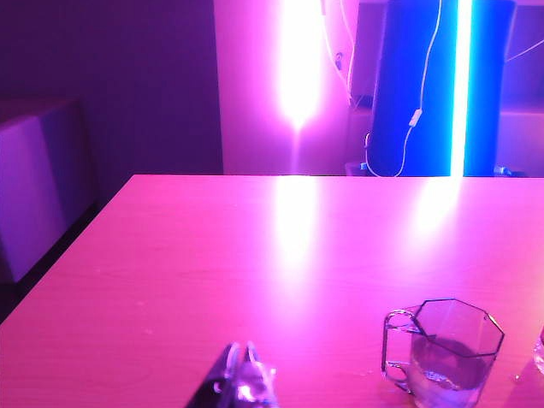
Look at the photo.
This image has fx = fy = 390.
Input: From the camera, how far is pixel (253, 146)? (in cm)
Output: roughly 167.5 cm
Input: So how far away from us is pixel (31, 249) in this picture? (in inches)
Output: roughly 59.9 in
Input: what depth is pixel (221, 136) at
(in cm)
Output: roughly 171.4 cm
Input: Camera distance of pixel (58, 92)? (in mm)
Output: roughly 1778 mm
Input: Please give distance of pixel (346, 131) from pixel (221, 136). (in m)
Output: roughly 0.542 m
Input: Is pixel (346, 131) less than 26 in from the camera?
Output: no
